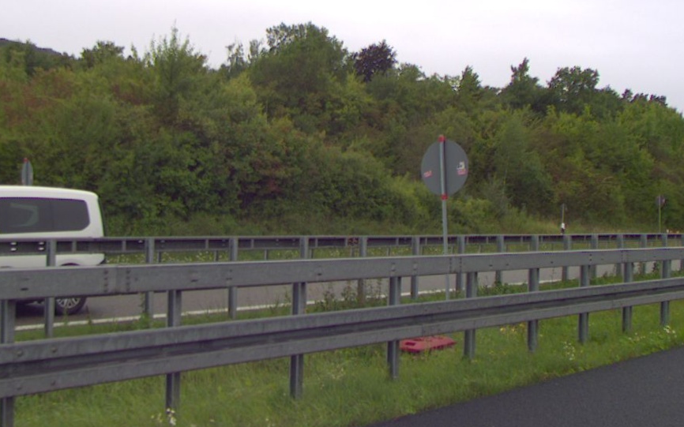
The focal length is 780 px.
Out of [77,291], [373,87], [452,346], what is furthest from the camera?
[373,87]

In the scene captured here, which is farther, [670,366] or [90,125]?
[90,125]

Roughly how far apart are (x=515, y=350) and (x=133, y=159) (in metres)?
17.8

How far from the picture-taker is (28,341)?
310 inches

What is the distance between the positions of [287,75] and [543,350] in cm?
6235

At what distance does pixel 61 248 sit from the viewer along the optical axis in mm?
8581

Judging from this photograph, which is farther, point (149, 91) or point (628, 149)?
point (628, 149)

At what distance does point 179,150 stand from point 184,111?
148 centimetres

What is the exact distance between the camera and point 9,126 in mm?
22902

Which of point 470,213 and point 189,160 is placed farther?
point 470,213

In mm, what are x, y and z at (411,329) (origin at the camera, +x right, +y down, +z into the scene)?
(606, 1008, 7201)

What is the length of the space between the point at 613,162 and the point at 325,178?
54877 millimetres

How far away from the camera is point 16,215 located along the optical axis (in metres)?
10.00

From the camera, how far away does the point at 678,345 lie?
1031cm

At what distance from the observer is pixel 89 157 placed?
23.8 meters

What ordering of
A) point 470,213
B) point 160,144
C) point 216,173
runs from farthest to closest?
point 470,213
point 216,173
point 160,144

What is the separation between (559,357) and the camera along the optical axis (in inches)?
344

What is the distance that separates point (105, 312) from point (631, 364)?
266 inches

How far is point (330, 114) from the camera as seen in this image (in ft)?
227

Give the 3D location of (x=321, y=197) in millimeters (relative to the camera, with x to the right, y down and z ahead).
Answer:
(-892, -599, 31648)

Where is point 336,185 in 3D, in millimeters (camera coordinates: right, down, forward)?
(-319, -1079, 32279)

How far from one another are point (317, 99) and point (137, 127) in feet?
146

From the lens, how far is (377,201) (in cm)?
3412
